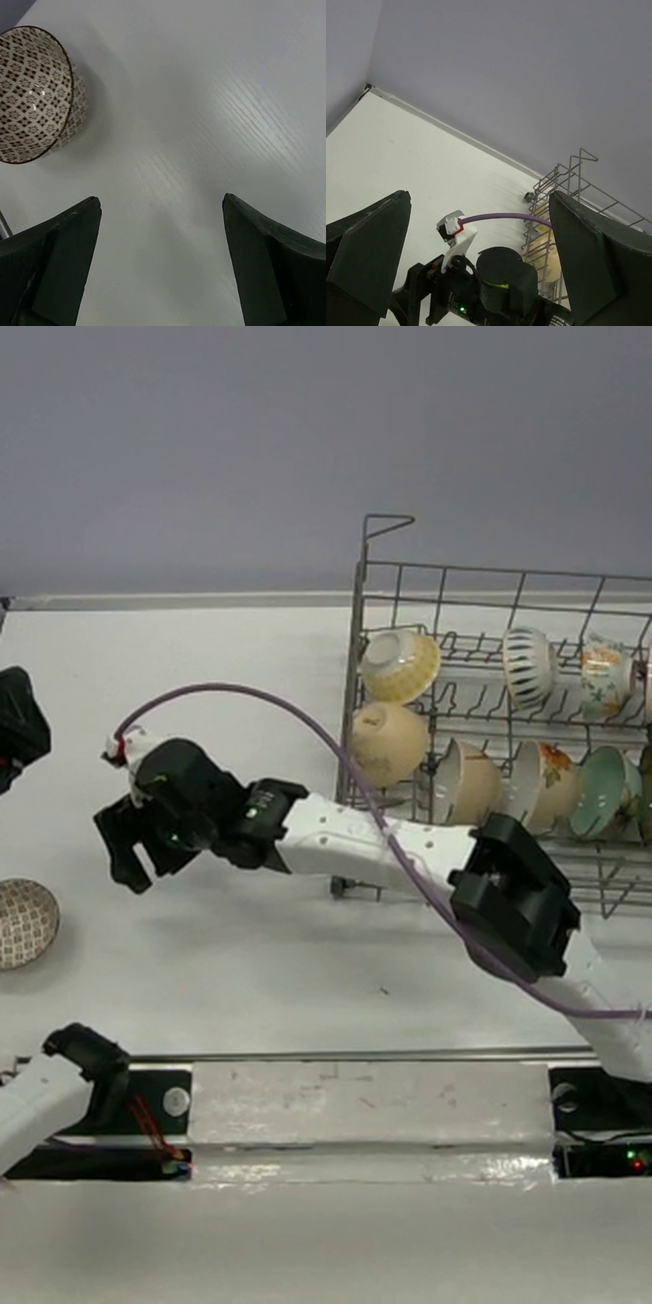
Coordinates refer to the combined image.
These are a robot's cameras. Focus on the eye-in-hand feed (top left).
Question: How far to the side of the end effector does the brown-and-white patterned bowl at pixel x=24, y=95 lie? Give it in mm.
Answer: left 145 mm

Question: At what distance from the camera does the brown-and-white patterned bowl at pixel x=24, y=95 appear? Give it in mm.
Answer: about 274 mm

